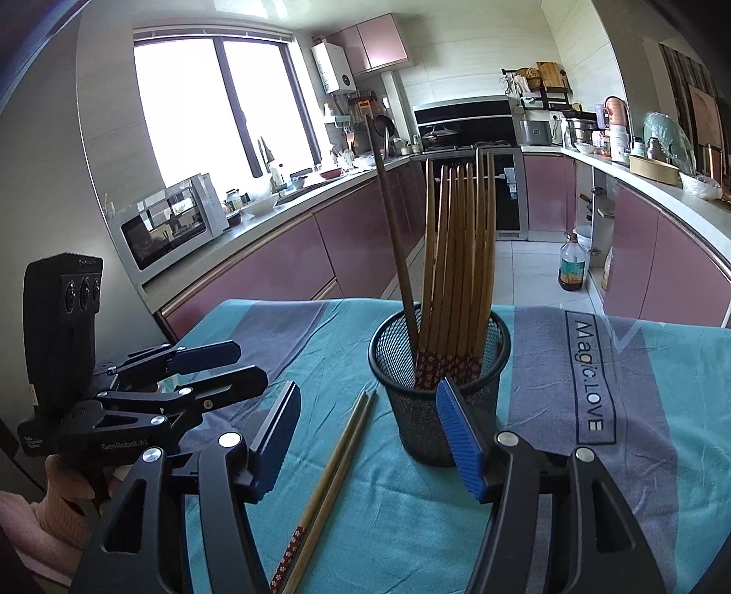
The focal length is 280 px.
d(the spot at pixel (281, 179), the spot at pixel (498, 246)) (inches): 65.8
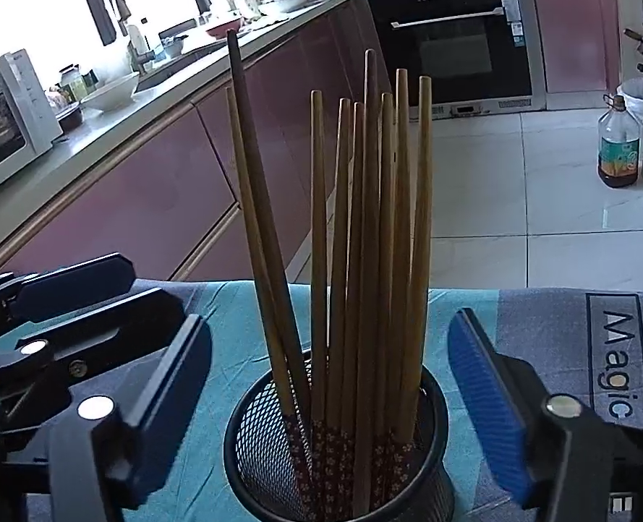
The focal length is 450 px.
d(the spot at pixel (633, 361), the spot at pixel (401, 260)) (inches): 7.1
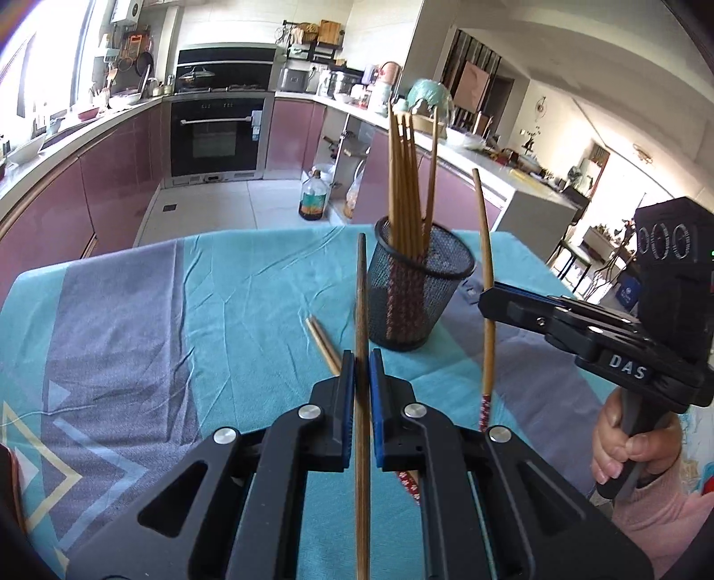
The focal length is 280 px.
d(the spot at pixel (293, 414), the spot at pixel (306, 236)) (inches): 11.1
